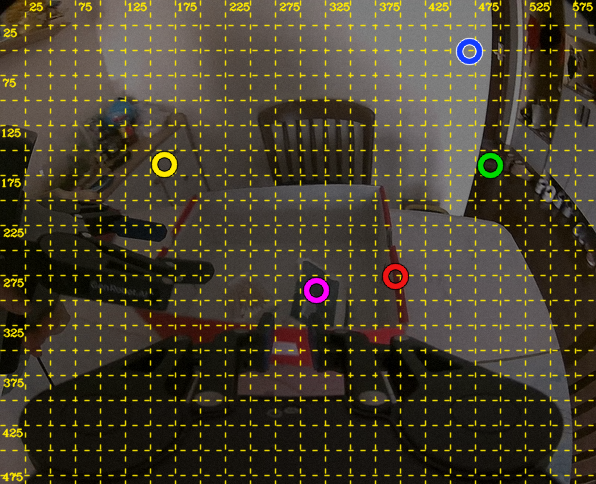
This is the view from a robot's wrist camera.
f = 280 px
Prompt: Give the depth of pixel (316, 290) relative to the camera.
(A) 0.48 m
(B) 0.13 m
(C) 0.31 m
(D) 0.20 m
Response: (C) 0.31 m

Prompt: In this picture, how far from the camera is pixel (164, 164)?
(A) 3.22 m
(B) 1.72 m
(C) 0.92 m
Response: (C) 0.92 m

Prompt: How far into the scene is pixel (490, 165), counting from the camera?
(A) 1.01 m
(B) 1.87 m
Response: (B) 1.87 m

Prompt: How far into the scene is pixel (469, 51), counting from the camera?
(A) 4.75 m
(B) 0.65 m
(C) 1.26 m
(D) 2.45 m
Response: (B) 0.65 m

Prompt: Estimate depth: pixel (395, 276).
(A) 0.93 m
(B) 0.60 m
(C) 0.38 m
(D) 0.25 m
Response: (D) 0.25 m

